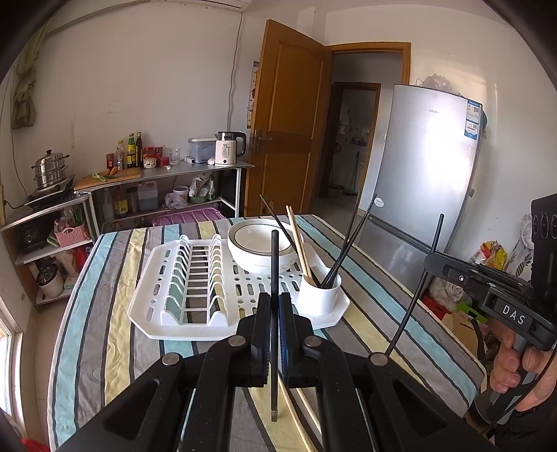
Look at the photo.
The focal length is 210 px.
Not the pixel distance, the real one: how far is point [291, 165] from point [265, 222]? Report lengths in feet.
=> 4.7
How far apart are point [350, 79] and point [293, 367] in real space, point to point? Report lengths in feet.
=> 11.7
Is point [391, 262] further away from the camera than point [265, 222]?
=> Yes.
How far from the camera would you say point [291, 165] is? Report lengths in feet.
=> 5.9
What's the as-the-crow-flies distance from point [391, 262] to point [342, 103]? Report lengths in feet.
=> 10.5
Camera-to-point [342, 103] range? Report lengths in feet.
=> 9.7
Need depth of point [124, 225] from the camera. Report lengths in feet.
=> 4.3
